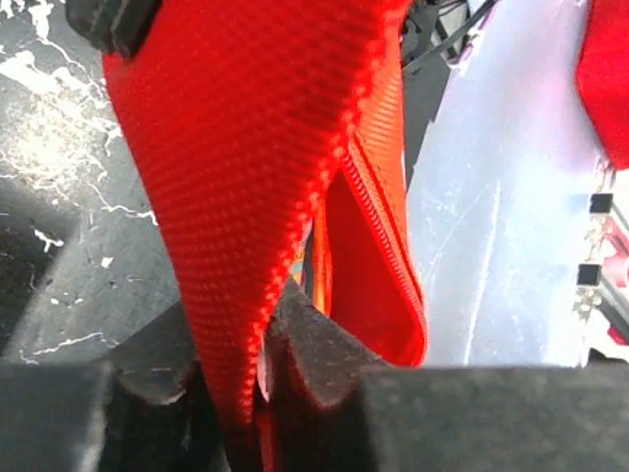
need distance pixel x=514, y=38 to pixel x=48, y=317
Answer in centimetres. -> Just about 58.0 cm.
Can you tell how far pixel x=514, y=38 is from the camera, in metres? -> Roughly 0.649 m from the viewpoint.
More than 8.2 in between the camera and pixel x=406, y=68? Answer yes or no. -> Yes
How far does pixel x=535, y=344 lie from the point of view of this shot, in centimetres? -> It's roughly 69.1 cm from the lens.
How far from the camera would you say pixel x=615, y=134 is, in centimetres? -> Around 82.0 cm.
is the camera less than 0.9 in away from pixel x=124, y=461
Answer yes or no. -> No
